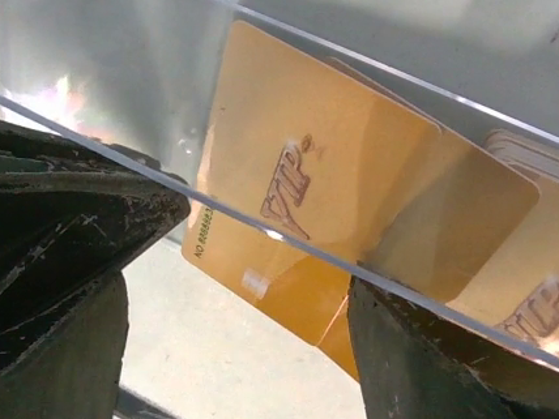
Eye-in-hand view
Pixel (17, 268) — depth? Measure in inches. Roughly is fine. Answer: Estimated at 5 inches.
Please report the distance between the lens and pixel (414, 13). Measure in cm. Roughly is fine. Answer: Estimated at 12 centimeters.
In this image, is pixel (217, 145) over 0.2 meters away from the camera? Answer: No.
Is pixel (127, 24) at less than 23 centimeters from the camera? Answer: Yes.
